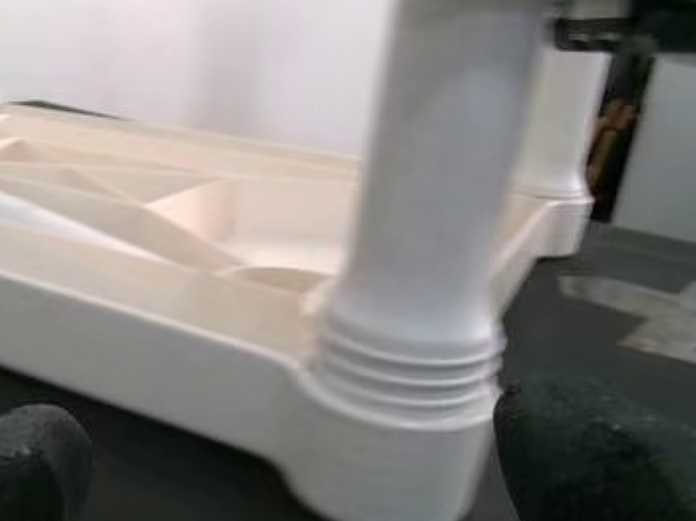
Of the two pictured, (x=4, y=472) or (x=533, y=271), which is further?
(x=533, y=271)

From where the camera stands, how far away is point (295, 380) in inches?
10.18

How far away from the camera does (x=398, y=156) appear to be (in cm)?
23.0

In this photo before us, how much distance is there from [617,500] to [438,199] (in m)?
0.16

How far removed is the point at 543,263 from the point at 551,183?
5.3 cm

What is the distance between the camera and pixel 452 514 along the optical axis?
0.26m

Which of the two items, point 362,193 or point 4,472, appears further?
point 362,193

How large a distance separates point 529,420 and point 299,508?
0.18 m

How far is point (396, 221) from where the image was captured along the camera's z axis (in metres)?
0.23

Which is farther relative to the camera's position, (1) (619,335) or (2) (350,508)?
(1) (619,335)

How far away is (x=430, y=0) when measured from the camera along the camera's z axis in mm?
215

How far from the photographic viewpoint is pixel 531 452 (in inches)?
3.51

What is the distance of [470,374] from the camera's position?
246mm

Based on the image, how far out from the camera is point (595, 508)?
0.08 metres

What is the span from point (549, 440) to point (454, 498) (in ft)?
0.58

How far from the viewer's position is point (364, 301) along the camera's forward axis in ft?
0.80

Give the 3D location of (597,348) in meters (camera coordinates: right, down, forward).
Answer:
(0.128, 0.047, 0.434)

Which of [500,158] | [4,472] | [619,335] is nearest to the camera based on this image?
[4,472]

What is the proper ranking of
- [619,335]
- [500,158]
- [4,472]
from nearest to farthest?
[4,472], [500,158], [619,335]

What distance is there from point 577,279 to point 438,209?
13.06 inches

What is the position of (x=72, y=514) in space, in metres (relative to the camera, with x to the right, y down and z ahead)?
(-0.033, 0.031, 0.092)

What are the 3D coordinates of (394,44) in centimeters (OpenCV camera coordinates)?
(1.2, -5.7, 22.7)

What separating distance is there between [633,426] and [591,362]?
0.35m
